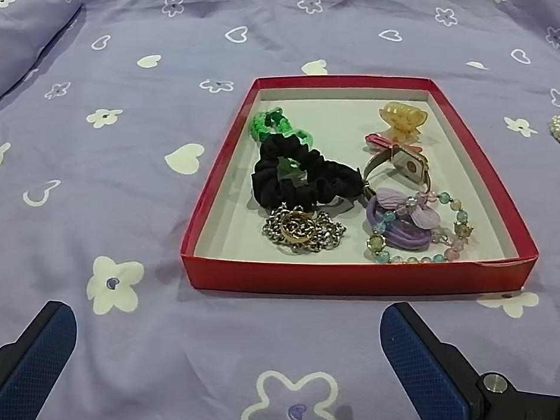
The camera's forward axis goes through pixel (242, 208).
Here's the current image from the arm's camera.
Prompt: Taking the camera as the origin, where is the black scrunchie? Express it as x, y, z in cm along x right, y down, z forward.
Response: (7.5, -1.7, 26.5)

